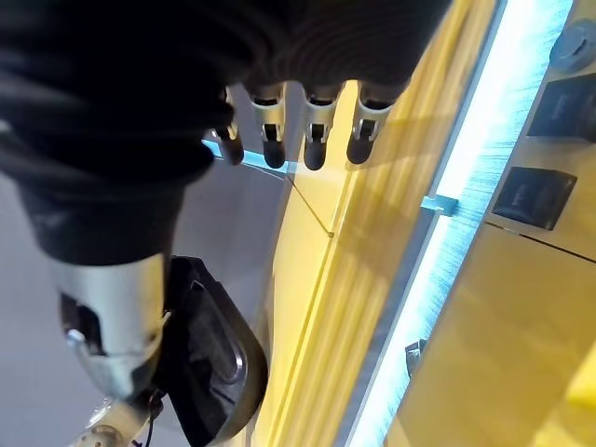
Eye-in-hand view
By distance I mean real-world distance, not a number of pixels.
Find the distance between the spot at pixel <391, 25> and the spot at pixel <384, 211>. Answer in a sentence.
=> The real-world distance between the spot at pixel <391, 25> and the spot at pixel <384, 211> is approximately 16 centimeters.
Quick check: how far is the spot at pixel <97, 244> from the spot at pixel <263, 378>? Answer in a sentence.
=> Measured point to point, the spot at pixel <97, 244> and the spot at pixel <263, 378> are 24 centimeters apart.
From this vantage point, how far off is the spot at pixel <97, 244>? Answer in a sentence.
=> The spot at pixel <97, 244> has a depth from the camera of 8 centimeters.
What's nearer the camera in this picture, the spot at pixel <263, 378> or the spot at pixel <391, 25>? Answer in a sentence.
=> In the depth comparison of the spot at pixel <263, 378> and the spot at pixel <391, 25>, the closer one is the spot at pixel <391, 25>.
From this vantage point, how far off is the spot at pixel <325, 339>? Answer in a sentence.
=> Seen from the camera, the spot at pixel <325, 339> lies at a depth of 25 centimeters.
